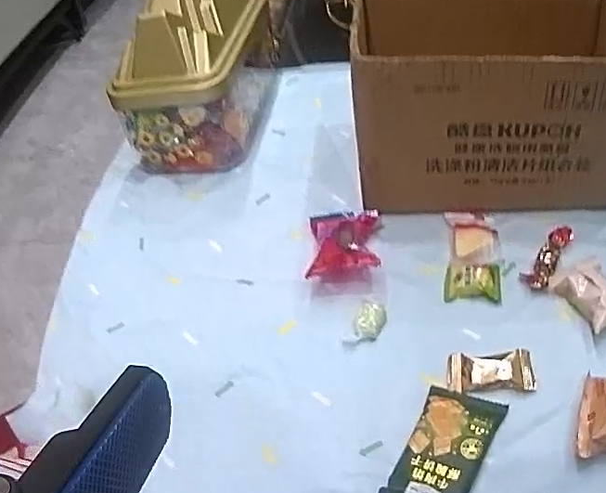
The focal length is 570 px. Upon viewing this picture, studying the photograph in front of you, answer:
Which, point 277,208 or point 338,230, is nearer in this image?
point 338,230

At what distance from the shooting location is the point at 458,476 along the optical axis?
0.316 m

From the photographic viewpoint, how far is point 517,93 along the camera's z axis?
372 millimetres

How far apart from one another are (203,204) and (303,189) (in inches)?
3.68

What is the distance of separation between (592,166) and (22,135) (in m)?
1.493

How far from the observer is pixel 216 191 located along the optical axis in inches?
21.08

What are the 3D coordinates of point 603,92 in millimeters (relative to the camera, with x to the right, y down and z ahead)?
(214, -111, 359)

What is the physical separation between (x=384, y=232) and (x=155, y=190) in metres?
0.231

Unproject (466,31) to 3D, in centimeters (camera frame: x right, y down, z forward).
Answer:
(14.8, -20.0, 48.8)

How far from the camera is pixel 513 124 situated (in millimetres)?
393

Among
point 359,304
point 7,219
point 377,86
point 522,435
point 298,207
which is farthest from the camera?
point 7,219

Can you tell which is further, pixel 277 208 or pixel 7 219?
pixel 7 219

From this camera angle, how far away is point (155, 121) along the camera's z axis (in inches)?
20.37

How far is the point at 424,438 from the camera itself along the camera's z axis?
13.29 inches

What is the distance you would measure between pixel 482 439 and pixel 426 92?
0.238m

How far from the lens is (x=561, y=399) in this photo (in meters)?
0.346

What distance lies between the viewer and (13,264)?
112.8 cm

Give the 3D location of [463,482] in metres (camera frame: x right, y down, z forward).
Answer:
(0.091, 0.144, 0.314)

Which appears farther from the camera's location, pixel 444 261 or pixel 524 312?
pixel 444 261

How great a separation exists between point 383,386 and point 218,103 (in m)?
0.294

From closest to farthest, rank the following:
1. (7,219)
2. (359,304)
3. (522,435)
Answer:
(522,435)
(359,304)
(7,219)

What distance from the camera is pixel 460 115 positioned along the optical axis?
394 millimetres

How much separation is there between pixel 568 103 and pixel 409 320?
198 millimetres
